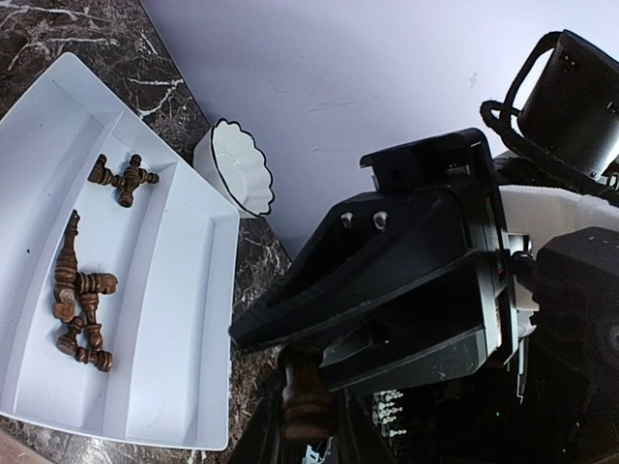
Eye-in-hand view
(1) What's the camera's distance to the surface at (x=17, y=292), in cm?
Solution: 16
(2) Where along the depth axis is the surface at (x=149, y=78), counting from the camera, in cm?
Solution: 36
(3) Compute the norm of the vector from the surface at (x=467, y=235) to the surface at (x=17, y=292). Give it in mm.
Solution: 252
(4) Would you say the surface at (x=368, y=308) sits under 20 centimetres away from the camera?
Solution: Yep.
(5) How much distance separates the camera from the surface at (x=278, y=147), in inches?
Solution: 21
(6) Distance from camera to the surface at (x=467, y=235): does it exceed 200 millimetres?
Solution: Nope.
